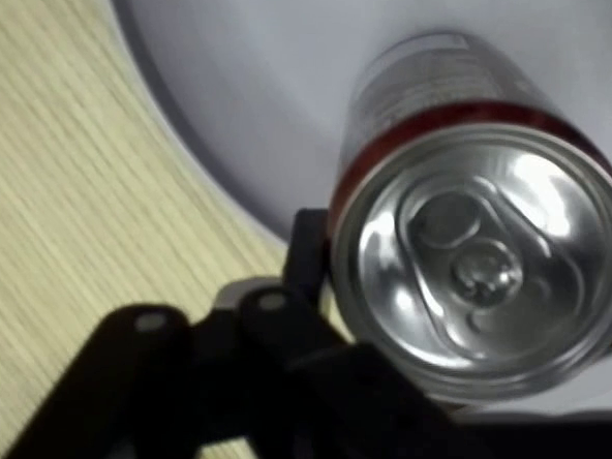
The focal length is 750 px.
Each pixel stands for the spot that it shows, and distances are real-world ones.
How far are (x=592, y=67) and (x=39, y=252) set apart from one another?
19.0 cm

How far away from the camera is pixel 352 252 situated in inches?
5.63

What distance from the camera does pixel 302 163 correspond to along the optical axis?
0.768 feet

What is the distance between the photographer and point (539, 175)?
13.4 cm

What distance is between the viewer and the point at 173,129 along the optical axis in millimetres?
225

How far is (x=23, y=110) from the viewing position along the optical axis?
246 millimetres

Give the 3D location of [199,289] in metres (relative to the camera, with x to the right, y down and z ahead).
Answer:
(-0.036, 0.020, 0.261)

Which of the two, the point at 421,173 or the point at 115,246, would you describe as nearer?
the point at 421,173

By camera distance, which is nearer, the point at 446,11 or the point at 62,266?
the point at 446,11

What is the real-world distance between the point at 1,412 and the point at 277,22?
17.8cm

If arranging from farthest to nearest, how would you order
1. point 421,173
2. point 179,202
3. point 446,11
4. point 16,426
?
1. point 16,426
2. point 179,202
3. point 446,11
4. point 421,173

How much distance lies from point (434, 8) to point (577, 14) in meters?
0.041

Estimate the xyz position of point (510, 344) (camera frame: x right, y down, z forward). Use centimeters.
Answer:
(3.8, 2.2, 14.4)

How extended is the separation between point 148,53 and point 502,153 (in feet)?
0.420

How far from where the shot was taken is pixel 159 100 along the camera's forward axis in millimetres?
223

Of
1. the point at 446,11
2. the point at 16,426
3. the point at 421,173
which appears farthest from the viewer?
the point at 16,426

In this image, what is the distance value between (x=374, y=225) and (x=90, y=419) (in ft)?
0.211

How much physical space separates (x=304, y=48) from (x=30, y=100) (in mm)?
92

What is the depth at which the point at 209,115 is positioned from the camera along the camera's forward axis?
22.9cm

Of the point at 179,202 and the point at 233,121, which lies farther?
the point at 179,202

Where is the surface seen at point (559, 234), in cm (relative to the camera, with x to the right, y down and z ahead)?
(4.6, 0.1, 13.7)

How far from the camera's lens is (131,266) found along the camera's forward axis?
261 millimetres

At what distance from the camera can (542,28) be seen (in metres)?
0.216
